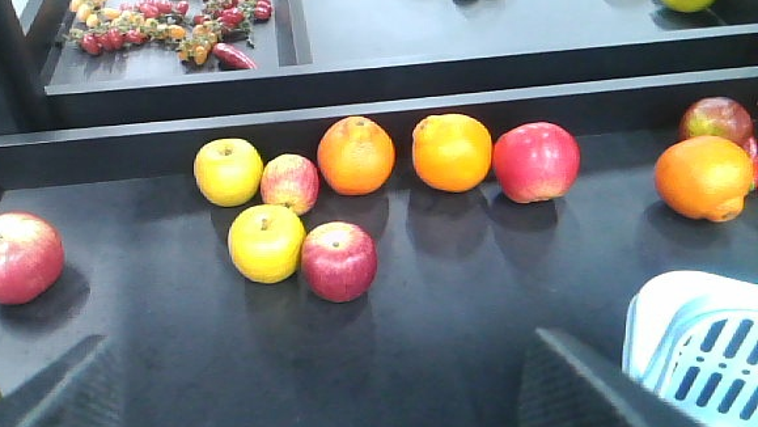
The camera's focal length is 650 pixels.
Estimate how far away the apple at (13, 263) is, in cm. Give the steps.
Physical span ≈ 9.1 cm
Edges: (1, 214), (24, 303)
Span in the image = √((24 − 1)² + (303 − 214)²) = 92 px
Distance from the camera = focal length × physical span ÷ span in the image = 650 × 9.1 ÷ 92 = 64.3 cm
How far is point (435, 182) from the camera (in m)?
0.754
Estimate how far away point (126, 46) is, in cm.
106.7
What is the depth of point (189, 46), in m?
1.011
